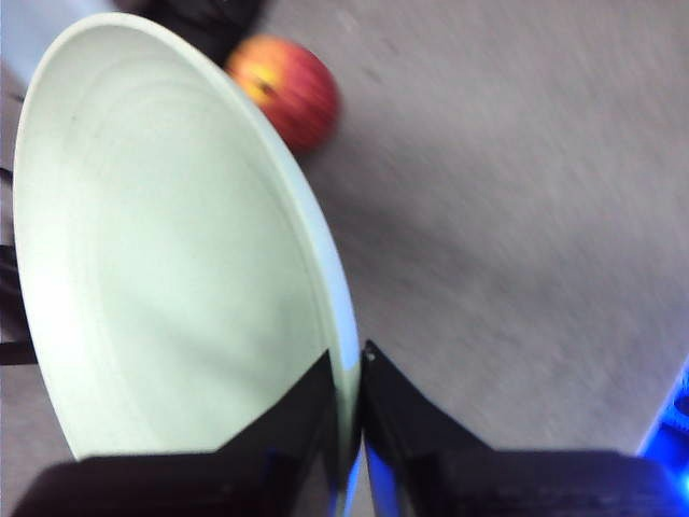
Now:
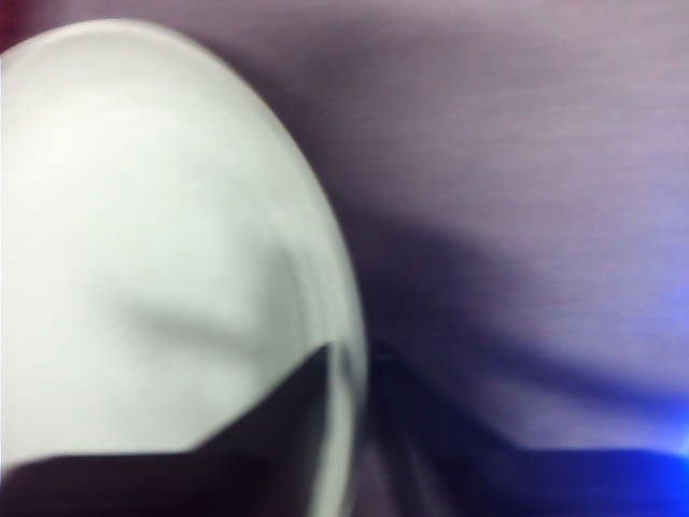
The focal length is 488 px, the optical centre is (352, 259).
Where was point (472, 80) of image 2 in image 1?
[595, 196]
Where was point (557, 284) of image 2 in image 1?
[627, 293]
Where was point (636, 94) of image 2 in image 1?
[670, 215]
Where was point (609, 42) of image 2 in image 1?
[661, 192]
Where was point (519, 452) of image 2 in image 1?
on the gripper
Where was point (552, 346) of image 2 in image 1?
[622, 321]
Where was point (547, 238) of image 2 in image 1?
[624, 272]
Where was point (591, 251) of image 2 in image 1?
[644, 280]
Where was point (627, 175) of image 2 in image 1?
[663, 249]
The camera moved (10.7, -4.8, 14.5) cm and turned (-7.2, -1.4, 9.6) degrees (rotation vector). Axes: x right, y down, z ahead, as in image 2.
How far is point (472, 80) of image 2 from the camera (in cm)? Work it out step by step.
Match in image 1: (595, 196)
Lens distortion: small
Without the rotation = (595, 196) rotated by (7.2, 1.4, -9.6) degrees = (598, 88)
Disparity in x = 598 - 472 = 126 px
Pixels from centre = 598 - 352 = 246 px
Depth = (focal length * move right - pixels from centre * move ahead) / disparity = (488 * 10.7 - 246 * 14.5) / 126 = (5221.6 - 3567) / 126 = 1654.6 / 126 = 13.1 cm
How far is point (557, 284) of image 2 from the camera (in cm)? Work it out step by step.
Match in image 1: (627, 293)
Lens distortion: small
Without the rotation = (627, 293) rotated by (7.2, 1.4, -9.6) degrees = (641, 184)
Disparity in y = 184 - 284 = -100 px
Pixels from centre = 184 - 259 = -75 px
Depth = (focal length * move down - pixels from centre * move ahead) / disparity = (488 * (-4.8) - (-75) * 14.5) / (-100) = (-2342.4 - (-1087.5)) / (-100) = -1254.9 / (-100) = 12.5 cm
